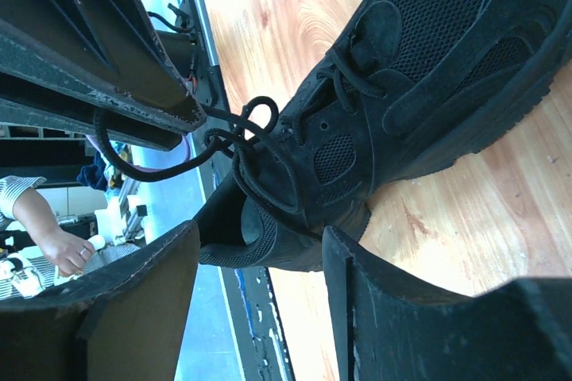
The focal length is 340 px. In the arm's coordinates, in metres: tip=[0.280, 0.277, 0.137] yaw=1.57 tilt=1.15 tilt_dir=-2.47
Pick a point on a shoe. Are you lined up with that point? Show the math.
Shoe: pixel (436, 69)
Where the gripper would land if lowered vertically: (422, 206)
Error right in the image: about 0.046 m
Error up in the image: about 0.067 m
Image right, in the arm's axes = (cos(yaw), sin(yaw)) = (cos(1.57), sin(1.57)) = (0.001, 1.000)
Image up, in the arm's axes = (-sin(yaw), cos(yaw)) = (-1.000, 0.001)
Move = error right * image right + error up * image up = 0.046 * (0.001, 1.000) + 0.067 * (-1.000, 0.001) = (-0.067, 0.046) m
New position = tip + move = (0.280, 0.277) + (-0.067, 0.046) = (0.213, 0.323) m
Distance to move = sqrt((-0.067)^2 + 0.046^2) = 0.081 m
Lined up (within 0.02 m)? 0.081 >= 0.02, so no
